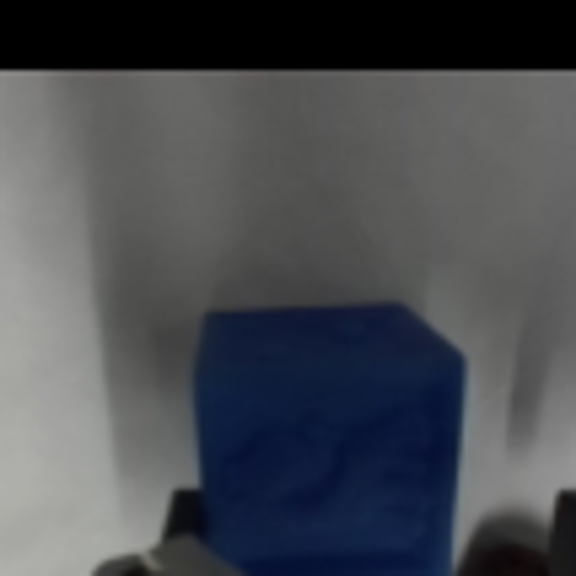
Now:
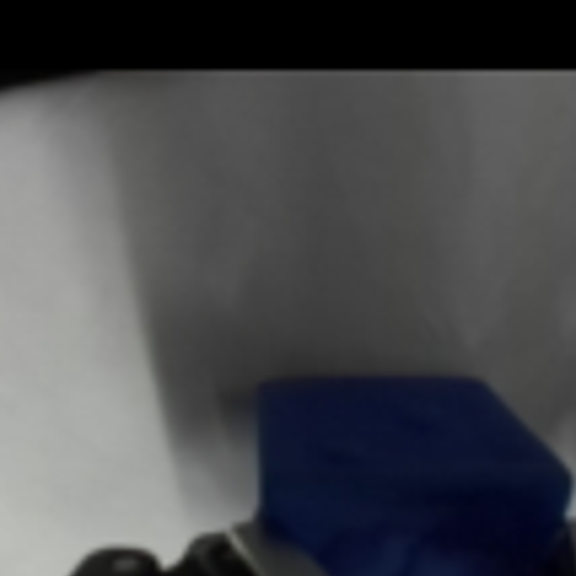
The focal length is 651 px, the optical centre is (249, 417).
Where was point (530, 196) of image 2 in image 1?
[457, 116]
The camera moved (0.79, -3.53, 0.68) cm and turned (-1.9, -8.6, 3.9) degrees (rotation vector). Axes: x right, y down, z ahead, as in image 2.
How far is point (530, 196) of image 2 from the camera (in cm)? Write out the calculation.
Match in image 1: (457, 116)
Lens distortion: small
Without the rotation = (457, 116) rotated by (1.9, 8.6, -3.9) degrees = (552, 52)
Shift in y = 52 - 196 = -144 px
Pixels from centre = 52 - 417 = -365 px
Depth = (focal length * move down - pixels from centre * move ahead) / shift = (651 * (-3.53) - (-365) * 0.68) / (-144) = (-2298.03 - (-248.2)) / (-144) = -2049.83 / (-144) = 14.2 cm
